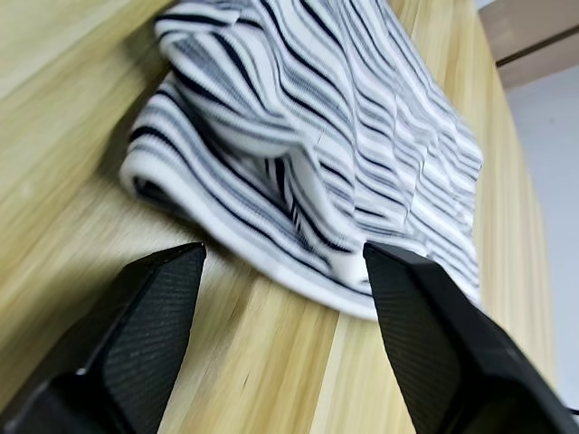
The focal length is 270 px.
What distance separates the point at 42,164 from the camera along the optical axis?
0.078m

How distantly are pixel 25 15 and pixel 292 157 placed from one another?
0.092m

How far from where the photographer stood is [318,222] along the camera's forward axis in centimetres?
11.8

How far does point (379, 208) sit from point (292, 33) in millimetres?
98

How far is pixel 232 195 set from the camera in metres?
0.102

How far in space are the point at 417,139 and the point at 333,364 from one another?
0.181 m

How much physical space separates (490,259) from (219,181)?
351 mm

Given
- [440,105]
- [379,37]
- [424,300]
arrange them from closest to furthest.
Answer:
[424,300]
[379,37]
[440,105]

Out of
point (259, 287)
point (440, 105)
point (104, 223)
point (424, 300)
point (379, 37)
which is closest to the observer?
point (424, 300)

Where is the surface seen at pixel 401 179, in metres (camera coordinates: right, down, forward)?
(0.076, -0.036, 0.186)

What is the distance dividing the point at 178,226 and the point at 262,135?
0.148 ft

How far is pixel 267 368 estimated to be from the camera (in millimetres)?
119

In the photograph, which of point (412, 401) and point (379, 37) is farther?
point (379, 37)

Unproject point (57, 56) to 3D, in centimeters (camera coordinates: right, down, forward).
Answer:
(-7.1, -5.4, 8.3)

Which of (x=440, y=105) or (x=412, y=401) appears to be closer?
(x=412, y=401)

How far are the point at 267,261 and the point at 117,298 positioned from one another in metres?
0.061

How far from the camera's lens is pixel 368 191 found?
0.156 m

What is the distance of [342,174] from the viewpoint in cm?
13.0

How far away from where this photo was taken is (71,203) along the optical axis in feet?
0.269

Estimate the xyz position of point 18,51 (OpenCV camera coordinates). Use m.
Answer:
(-0.078, -0.052, 0.077)

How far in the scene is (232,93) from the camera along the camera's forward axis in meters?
0.092

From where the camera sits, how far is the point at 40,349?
0.241 feet

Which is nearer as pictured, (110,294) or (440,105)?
(110,294)
